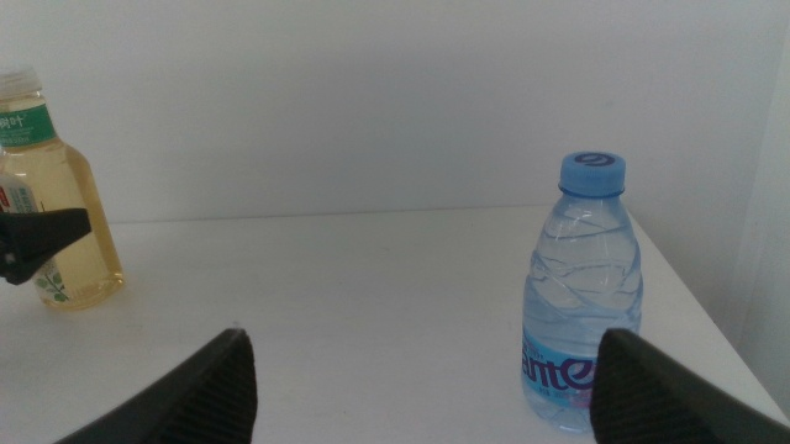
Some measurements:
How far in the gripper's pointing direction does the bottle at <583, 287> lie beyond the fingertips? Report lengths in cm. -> Approx. 15.9 centimetres.
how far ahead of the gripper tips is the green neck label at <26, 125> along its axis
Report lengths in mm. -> Approx. 333 millimetres.
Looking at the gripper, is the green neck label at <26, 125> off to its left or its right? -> Left.
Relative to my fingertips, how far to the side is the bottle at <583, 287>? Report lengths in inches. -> Right by 3.5 inches.
